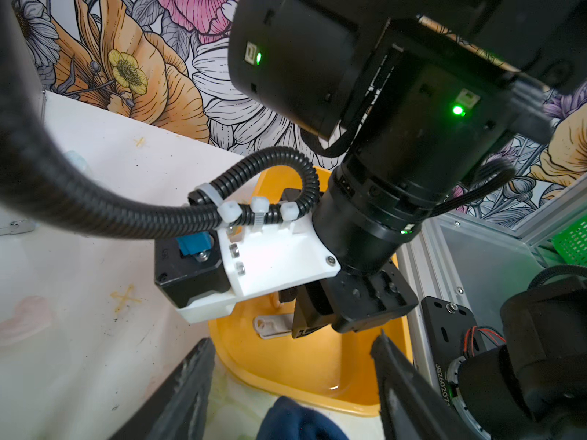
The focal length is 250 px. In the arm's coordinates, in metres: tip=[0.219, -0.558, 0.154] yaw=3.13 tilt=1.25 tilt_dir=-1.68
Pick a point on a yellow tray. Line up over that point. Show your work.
Yellow tray: at (317, 369)
Going straight down, the gripper lands at: (243, 413)
Error right in the picture ≈ 0.063 m
Error up in the picture ≈ 0.033 m
Picture right, in the arm's axes = (cos(yaw), sin(yaw)) = (cos(3.13), sin(3.13)) = (-1.000, 0.012)
Picture up, in the arm's axes = (-sin(yaw), cos(yaw)) = (-0.012, -1.000)
Move = error right × picture right + error up × picture up = 0.063 × (-1.000, 0.012) + 0.033 × (-0.012, -1.000) = (-0.063, -0.032) m
Goal = tip + move = (0.219, -0.558) + (-0.063, -0.032) = (0.156, -0.590) m
Distance to move = √((-0.063)² + (-0.032)²) = 0.071 m
Lined up already (within 0.02 m)? 0.071 ≥ 0.02, so no
